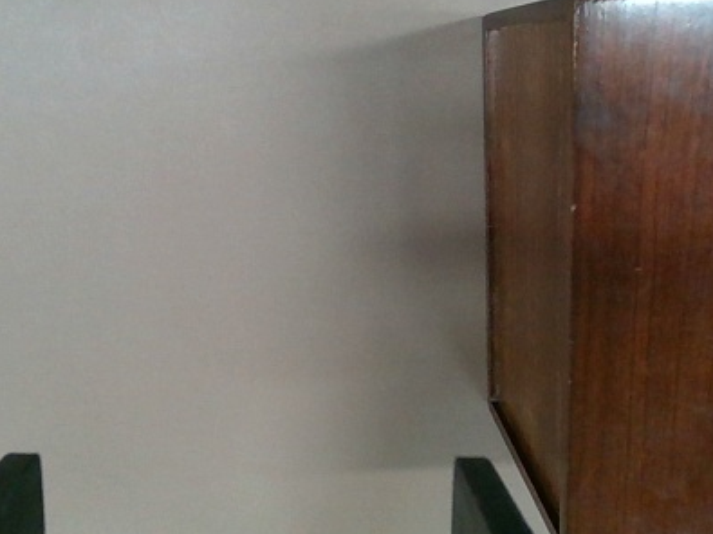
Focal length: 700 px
From where the picture was taken, the spot at (517, 412) is about 57 centimetres away.
From the viewpoint of this photo, the spot at (560, 71) is 40 centimetres away.
From the viewpoint of this photo, the spot at (475, 408) is 67 centimetres away.
